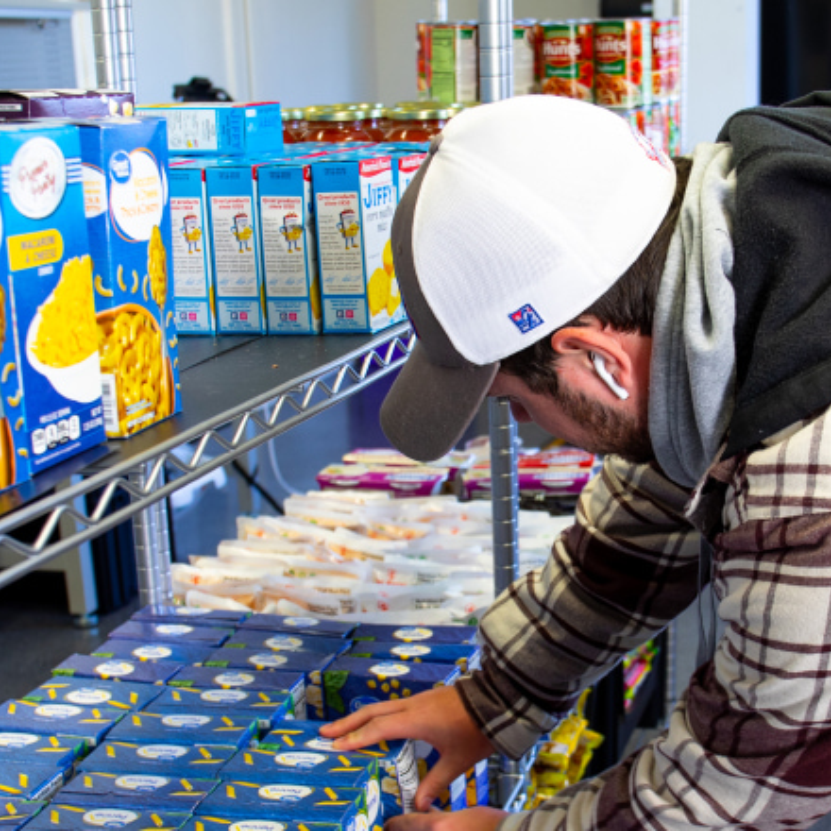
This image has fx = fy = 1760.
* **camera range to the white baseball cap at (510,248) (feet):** 4
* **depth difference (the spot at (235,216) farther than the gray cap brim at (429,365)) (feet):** 1
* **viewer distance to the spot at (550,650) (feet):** 5
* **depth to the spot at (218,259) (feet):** 5
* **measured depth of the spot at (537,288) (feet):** 4
